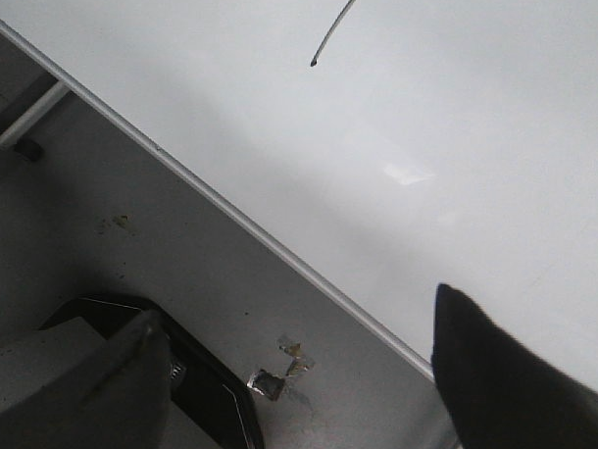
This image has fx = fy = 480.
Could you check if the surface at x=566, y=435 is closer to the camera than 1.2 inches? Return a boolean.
False
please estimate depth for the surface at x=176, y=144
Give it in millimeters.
501 millimeters.
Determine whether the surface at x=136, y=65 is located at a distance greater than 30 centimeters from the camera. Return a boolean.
True
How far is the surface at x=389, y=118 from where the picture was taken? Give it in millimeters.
353 millimeters.
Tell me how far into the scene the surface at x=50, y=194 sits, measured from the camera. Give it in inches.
47.6 inches.
